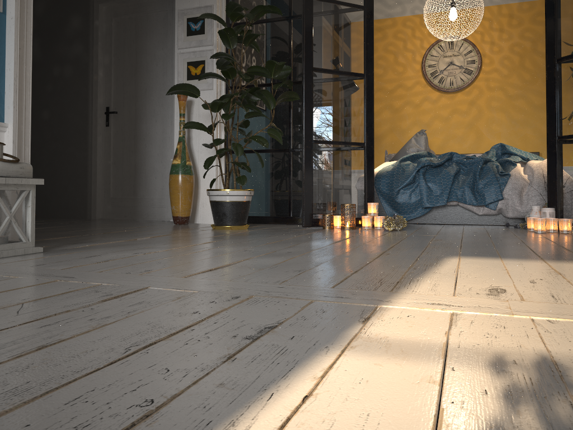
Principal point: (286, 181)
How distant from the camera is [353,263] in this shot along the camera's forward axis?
184cm

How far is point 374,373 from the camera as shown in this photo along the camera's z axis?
707mm

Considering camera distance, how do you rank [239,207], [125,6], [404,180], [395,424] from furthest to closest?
1. [125,6]
2. [404,180]
3. [239,207]
4. [395,424]

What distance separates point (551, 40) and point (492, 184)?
3.82 ft

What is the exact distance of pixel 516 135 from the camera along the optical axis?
19.9 feet

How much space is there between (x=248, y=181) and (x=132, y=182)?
4.65 ft

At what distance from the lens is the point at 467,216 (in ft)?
13.8

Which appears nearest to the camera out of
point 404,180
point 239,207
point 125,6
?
point 239,207

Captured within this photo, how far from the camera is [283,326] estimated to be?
96 centimetres

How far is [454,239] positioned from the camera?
2850 millimetres

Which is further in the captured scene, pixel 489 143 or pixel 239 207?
pixel 489 143

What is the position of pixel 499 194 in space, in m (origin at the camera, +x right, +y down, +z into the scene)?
(1.71, 0.11, 3.96)

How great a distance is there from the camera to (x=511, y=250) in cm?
228

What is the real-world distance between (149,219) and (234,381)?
444 centimetres

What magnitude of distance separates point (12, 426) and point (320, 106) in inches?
134

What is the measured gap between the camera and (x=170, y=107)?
492 centimetres

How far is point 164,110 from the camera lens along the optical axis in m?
4.97

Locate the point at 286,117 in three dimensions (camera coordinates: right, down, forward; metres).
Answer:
(0.00, -0.55, 4.27)

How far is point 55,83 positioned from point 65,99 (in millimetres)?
221

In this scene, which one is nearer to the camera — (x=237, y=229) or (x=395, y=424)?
(x=395, y=424)

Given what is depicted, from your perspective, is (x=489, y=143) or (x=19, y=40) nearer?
(x=19, y=40)

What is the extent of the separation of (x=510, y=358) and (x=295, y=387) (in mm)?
356

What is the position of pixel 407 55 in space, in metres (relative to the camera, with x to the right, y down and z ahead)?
(1.60, -1.66, 6.55)
